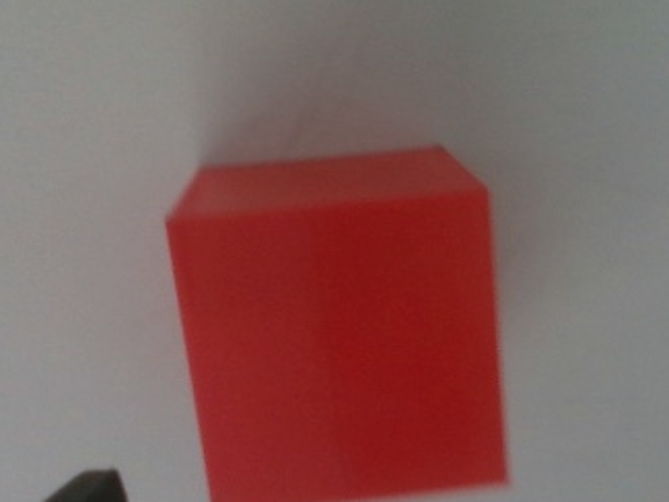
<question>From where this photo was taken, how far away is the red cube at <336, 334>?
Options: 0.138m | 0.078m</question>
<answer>0.138m</answer>
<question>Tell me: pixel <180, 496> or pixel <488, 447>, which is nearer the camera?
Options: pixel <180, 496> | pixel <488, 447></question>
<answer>pixel <488, 447></answer>
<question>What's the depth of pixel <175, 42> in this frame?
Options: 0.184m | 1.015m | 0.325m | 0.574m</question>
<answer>0.184m</answer>
